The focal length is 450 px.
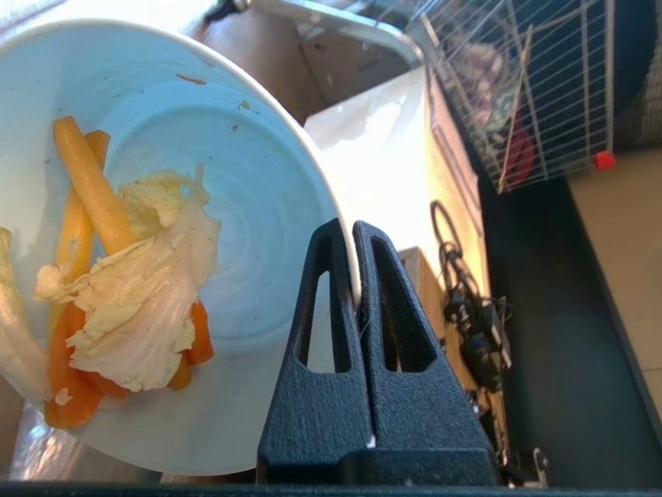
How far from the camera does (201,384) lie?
0.174 metres

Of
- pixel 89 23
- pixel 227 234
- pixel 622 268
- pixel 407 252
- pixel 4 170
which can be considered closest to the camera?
pixel 89 23

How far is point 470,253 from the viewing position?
81.4cm

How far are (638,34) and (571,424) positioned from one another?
69.0cm

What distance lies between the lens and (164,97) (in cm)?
14.4

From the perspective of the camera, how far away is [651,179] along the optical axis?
94.1 centimetres

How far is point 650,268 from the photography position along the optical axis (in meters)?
0.820

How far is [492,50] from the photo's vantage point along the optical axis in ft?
2.937

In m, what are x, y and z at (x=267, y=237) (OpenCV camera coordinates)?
(-0.024, -0.004, 0.165)

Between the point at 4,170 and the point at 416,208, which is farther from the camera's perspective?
the point at 416,208

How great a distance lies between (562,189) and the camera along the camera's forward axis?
41.02 inches

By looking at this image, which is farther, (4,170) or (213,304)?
(213,304)

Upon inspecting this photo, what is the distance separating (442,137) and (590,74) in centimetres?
32.2

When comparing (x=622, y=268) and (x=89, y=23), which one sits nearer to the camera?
(x=89, y=23)

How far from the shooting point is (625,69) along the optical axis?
84.9 cm

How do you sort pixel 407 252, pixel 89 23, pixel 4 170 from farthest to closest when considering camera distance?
pixel 407 252 → pixel 4 170 → pixel 89 23

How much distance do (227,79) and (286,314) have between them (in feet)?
0.292

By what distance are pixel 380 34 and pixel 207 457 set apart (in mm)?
893

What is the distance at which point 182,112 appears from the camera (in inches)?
5.85

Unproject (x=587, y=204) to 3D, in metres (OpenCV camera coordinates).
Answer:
(0.556, -0.095, 0.982)

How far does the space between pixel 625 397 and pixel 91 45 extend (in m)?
0.840

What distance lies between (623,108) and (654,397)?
55.0 centimetres

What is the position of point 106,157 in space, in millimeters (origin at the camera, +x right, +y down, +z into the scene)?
(-83, -34, 160)
